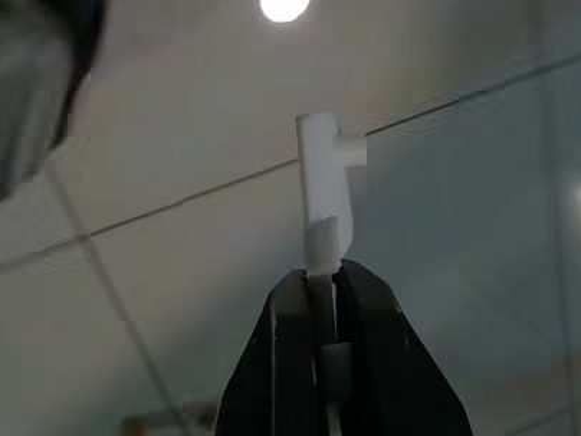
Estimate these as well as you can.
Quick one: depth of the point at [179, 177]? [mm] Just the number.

641

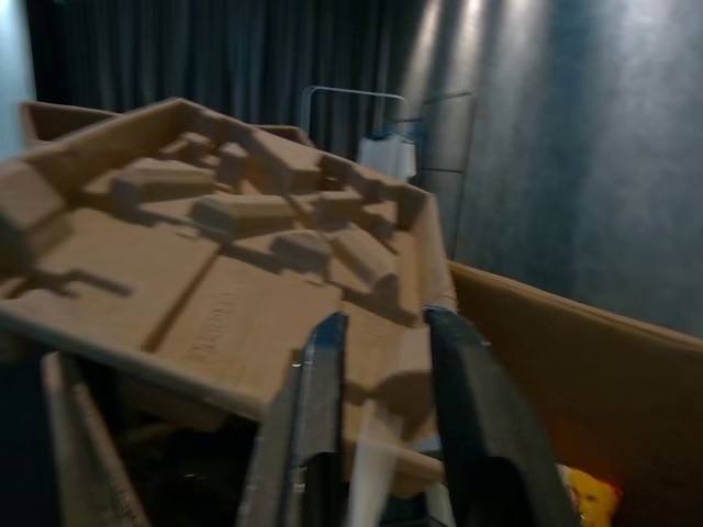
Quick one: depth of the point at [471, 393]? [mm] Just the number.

76

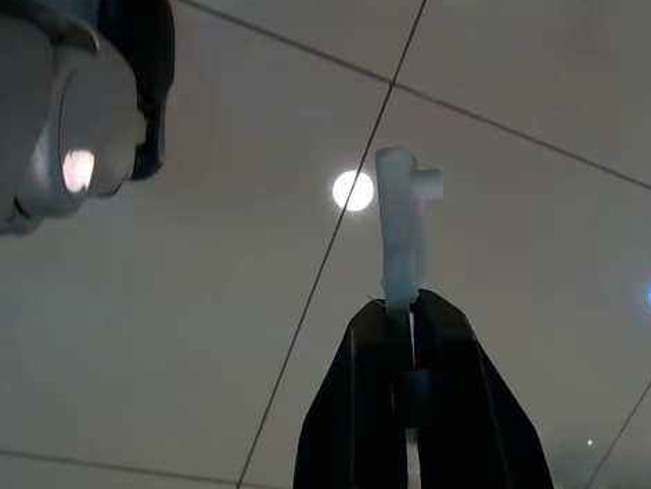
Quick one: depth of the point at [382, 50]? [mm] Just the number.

613

